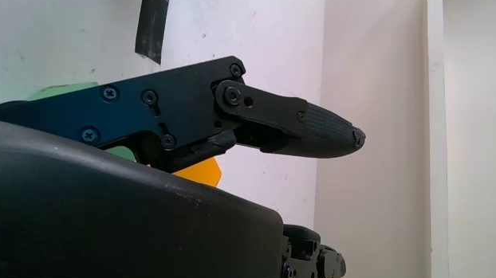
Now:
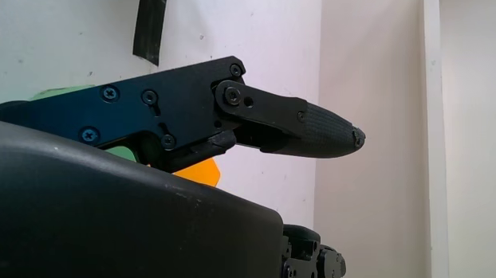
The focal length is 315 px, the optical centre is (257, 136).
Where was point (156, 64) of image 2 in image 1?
[158, 63]
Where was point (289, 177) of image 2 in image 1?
[289, 177]
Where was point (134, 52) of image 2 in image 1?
[136, 50]
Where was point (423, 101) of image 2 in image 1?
[425, 103]
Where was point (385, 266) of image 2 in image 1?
[385, 268]
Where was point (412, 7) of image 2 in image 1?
[415, 8]
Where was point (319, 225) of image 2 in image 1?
[319, 226]
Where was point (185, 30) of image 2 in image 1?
[187, 29]
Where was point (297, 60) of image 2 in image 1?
[300, 61]
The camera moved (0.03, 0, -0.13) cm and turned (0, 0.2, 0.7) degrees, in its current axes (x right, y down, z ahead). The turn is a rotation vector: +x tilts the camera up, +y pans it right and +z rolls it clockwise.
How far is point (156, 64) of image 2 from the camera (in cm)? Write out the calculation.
In image 1: (158, 63)
Lens distortion: small
Without the rotation = (158, 63) rotated by (0, -0.2, -0.7) degrees = (156, 64)
Disparity in x = 156 - 156 = 0 px, too small to triangulate
Depth ≈ 27.0 cm
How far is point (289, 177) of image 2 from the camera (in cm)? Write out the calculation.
In image 1: (289, 177)
Lens distortion: small
Without the rotation = (289, 177) rotated by (0, -0.2, -0.7) degrees = (288, 177)
Disparity in x = 288 - 289 = -1 px, too small to triangulate
Depth ≈ 54.6 cm
